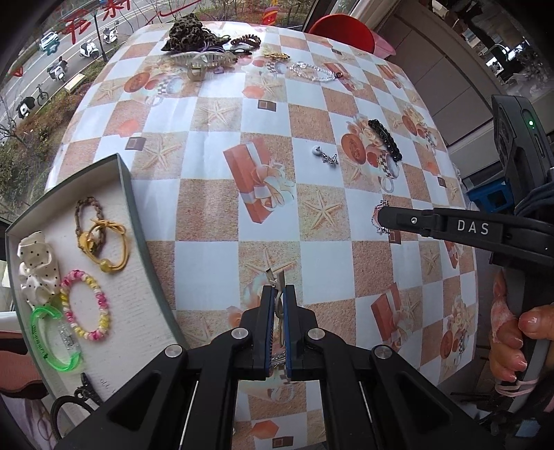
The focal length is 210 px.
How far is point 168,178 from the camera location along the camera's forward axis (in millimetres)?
199

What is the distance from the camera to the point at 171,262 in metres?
0.18

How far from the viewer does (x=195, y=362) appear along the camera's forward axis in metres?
0.06

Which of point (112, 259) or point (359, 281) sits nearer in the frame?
point (112, 259)

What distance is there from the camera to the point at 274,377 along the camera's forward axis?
186 millimetres

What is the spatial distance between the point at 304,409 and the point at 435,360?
241 mm

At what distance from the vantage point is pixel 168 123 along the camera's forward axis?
0.21m

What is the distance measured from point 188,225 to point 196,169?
6.2cm

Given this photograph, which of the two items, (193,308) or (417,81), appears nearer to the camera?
(193,308)

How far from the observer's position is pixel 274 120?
0.25 meters

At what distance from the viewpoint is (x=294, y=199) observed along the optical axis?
0.23 meters

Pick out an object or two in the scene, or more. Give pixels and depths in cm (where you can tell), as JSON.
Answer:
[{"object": "silver metal hair clip", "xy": [278, 280]}, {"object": "leopard scrunchie", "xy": [187, 33]}, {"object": "red stool", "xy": [341, 29]}, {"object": "pink-yellow bracelet", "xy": [86, 305]}, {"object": "clear bead bracelet", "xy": [311, 70]}, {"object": "green-edged box", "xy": [128, 193], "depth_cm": 16.3}]

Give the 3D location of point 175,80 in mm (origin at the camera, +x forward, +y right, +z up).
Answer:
(226, -155, 232)

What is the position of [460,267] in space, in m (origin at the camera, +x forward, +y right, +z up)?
(0.291, 0.340, -0.057)

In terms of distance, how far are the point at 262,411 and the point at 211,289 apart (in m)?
0.15

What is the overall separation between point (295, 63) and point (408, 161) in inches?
10.51

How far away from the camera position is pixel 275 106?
0.838 feet

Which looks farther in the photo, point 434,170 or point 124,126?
point 434,170
